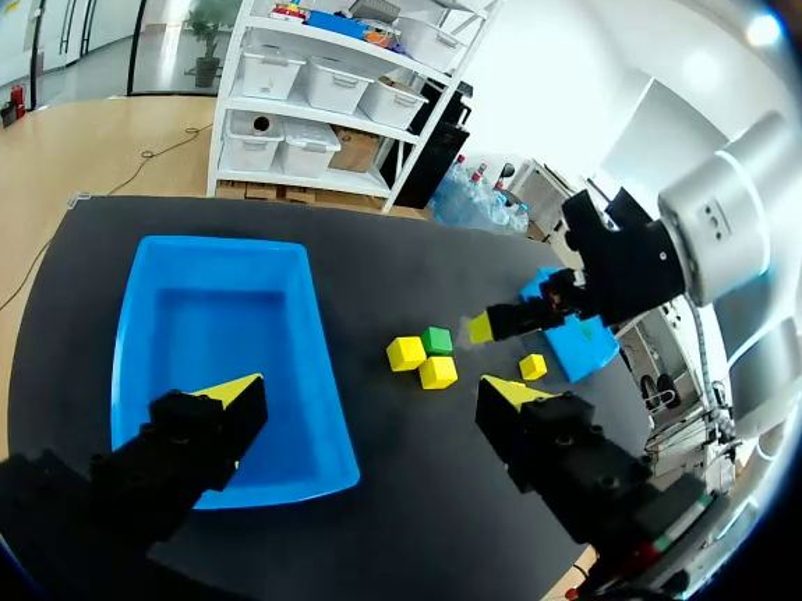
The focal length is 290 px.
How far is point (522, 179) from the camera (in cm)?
259.5
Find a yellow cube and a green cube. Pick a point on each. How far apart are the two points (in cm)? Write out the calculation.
Yellow cube: pixel (405, 350), depth: about 31.4 cm
Green cube: pixel (435, 339), depth: about 34.2 cm
Gap across the image: about 4.1 cm
Depth gap = 34.2 - 31.4 = 2.8 cm
Total distance = sqrt(gap across the image^2 + depth gap^2) = sqrt(4.1^2 + 2.8^2) = 5.0 cm
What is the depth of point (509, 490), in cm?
25.9
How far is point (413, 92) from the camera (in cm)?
133.5
